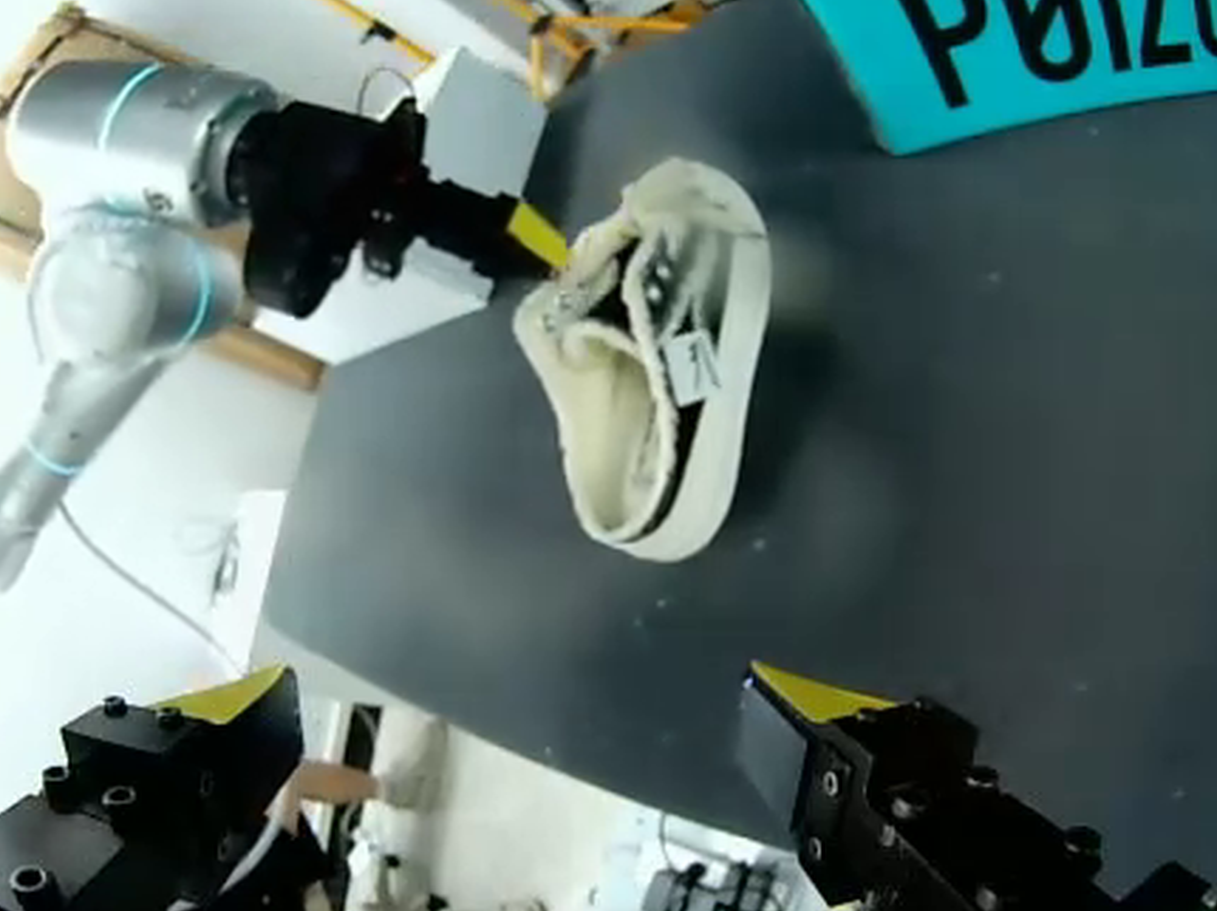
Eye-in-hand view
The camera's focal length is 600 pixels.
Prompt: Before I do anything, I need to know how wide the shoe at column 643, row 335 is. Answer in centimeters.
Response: about 13.3 cm

